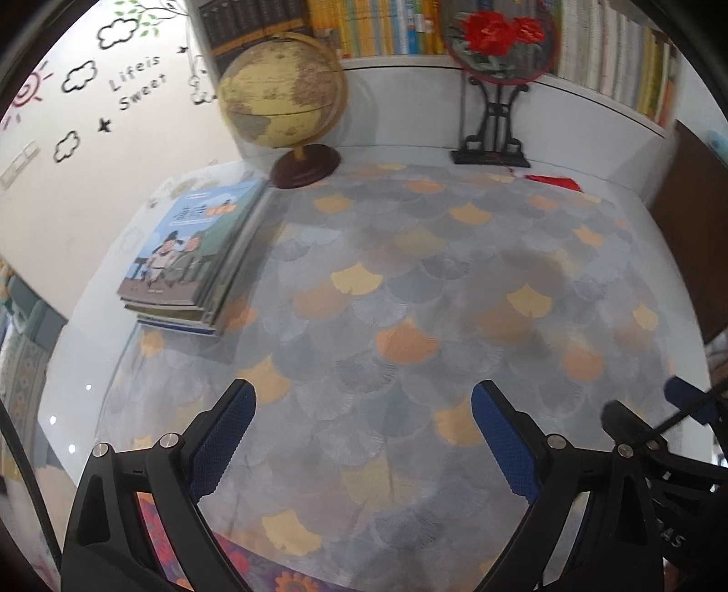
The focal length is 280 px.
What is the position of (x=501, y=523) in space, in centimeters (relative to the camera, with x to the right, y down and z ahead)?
(11.5, 18.3, 15.4)

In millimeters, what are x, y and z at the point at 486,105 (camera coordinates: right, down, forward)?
(205, -325, 341)

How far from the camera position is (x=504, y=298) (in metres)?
0.27

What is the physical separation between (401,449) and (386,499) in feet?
0.15

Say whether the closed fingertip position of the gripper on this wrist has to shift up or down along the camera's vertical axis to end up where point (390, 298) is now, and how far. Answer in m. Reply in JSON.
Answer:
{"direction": "up", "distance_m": 0.039}

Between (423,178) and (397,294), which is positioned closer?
(397,294)

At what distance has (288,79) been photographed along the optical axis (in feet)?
0.87

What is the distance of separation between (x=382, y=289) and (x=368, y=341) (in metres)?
0.06

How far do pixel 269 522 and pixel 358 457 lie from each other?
0.10 metres

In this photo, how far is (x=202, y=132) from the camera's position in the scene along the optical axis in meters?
1.43

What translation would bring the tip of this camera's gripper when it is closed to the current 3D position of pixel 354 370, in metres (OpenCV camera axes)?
(-0.007, 0.027, 0.117)

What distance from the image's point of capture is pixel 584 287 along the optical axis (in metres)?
0.26

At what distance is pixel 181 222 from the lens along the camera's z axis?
0.32 m

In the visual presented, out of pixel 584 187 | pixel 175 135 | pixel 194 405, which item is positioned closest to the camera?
pixel 194 405

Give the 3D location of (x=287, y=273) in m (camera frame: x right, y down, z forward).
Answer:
(-0.088, -0.035, 0.319)

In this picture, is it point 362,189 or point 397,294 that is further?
point 362,189

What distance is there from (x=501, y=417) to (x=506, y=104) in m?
0.48

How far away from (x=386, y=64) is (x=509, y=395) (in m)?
0.52

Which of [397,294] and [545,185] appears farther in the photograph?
[545,185]

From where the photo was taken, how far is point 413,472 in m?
0.19

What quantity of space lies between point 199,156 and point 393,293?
1.93 m

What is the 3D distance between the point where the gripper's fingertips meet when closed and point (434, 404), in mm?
123

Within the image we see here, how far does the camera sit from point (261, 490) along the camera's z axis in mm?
193

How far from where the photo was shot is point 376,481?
0.19 m

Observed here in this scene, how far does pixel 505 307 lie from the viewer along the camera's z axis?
0.26 meters

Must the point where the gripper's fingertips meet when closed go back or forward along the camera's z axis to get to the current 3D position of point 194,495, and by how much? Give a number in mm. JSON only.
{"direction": "back", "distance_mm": 76}

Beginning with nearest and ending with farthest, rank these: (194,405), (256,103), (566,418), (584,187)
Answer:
(566,418) → (194,405) → (256,103) → (584,187)
